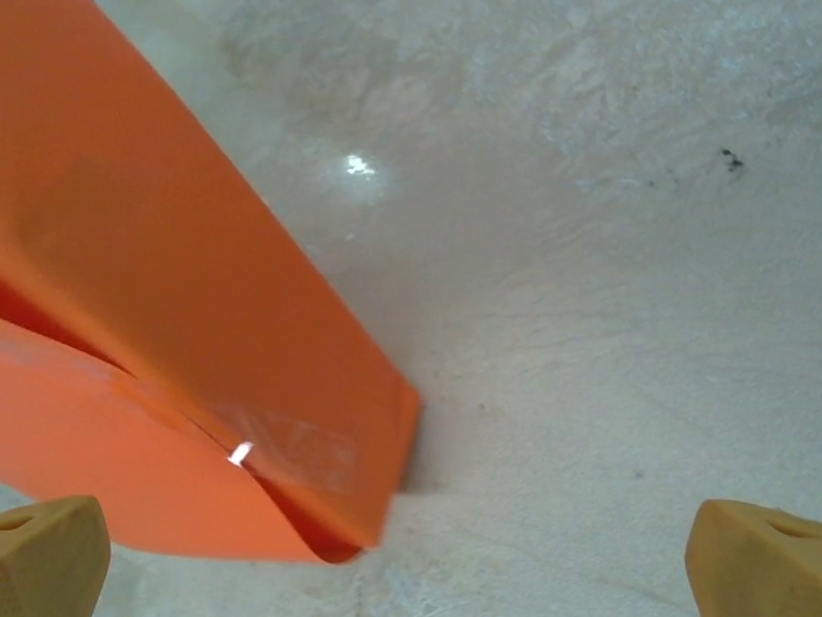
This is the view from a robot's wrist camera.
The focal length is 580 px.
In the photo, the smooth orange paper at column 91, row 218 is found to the left of the gripper.
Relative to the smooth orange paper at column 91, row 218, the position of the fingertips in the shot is lower.
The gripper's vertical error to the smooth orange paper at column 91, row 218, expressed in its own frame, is 4 centimetres up.
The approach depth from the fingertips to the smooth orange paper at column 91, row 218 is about 5 centimetres.
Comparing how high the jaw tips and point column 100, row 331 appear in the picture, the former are lower.
